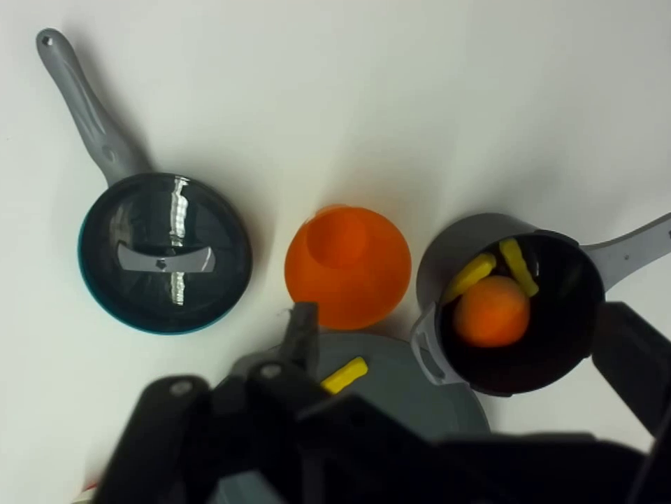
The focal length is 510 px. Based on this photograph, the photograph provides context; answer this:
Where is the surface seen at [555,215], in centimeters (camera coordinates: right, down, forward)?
(17.3, -2.8, 39.8)

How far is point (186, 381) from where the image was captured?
110 mm

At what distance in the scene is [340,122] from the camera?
36.8cm

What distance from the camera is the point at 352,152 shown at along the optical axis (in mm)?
374

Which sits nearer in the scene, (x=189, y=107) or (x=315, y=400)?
(x=315, y=400)

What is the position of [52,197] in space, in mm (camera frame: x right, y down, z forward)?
(-198, -38, 369)

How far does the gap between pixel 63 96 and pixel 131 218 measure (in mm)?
86

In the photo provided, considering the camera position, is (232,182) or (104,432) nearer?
(232,182)

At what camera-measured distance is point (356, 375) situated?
1.345 feet

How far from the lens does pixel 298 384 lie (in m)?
0.11

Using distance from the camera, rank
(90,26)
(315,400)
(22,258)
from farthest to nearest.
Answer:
(22,258) > (90,26) > (315,400)

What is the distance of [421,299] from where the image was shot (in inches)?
14.94

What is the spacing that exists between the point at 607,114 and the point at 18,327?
46.9cm

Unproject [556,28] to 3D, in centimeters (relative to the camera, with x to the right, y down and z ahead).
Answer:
(15.7, -15.9, 36.1)

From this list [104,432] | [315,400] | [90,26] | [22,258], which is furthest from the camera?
[104,432]

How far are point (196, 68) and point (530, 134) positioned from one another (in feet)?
0.80

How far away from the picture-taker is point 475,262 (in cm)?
37.6

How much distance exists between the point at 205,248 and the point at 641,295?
1.171ft

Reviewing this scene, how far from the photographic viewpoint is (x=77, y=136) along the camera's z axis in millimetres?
359

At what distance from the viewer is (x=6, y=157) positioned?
0.36 meters

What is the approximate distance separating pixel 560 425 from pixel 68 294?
0.43 m

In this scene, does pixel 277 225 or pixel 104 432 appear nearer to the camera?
pixel 277 225

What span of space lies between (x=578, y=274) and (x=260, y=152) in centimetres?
23.4
